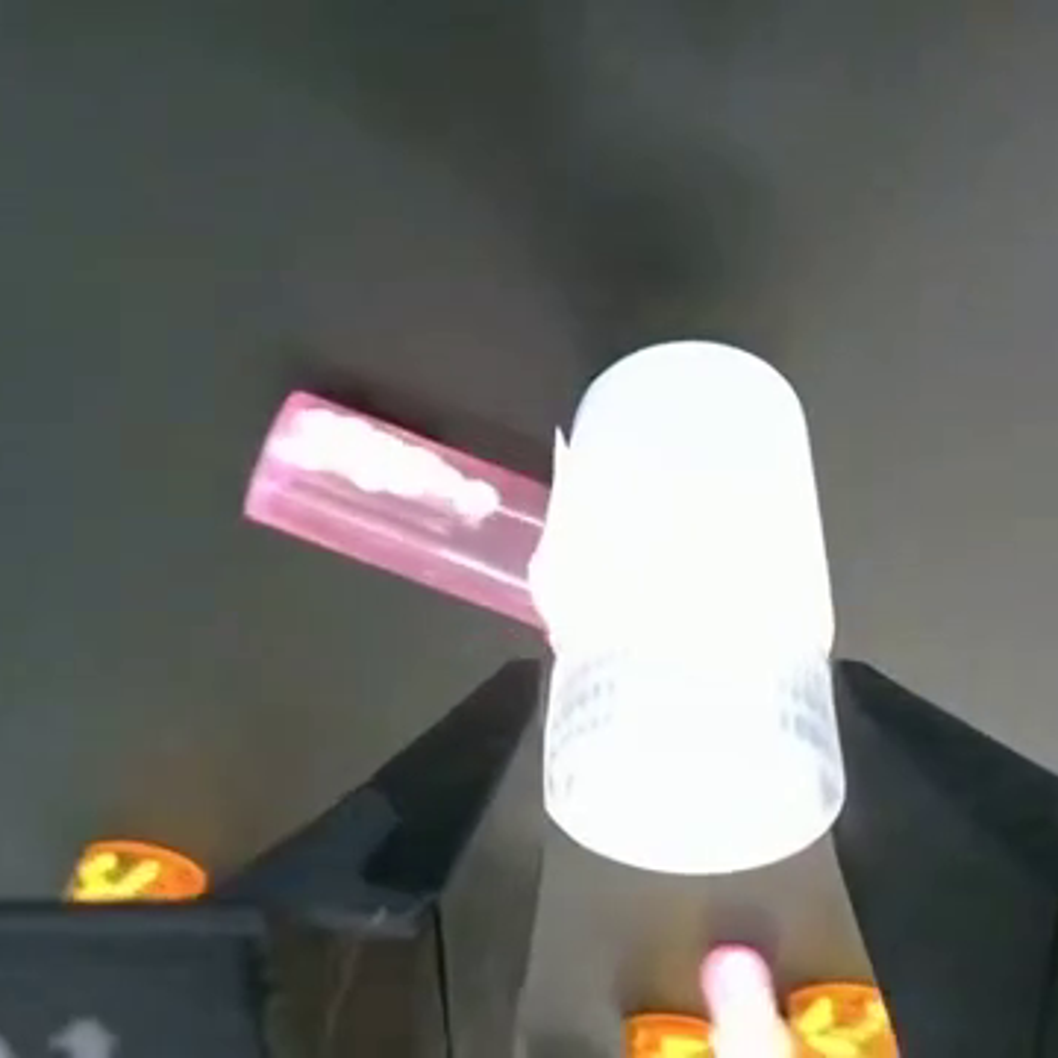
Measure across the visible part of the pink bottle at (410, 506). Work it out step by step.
Real span ≈ 2.3 cm
Edges: (386, 572), (435, 443)
Span in the image = √((435 - 386)² + (572 - 443)²) = 138 px
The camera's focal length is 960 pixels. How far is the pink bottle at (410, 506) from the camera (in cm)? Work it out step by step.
Distance = focal length × real span / span in the image = 960 × 2.3 / 138 = 16.0 cm
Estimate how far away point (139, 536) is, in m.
0.192
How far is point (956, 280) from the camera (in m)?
0.137
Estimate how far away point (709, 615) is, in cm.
10.1
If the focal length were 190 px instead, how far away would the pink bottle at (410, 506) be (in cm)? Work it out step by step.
Distance = focal length × real span / span in the image = 190 × 2.3 / 138 = 3.2 cm
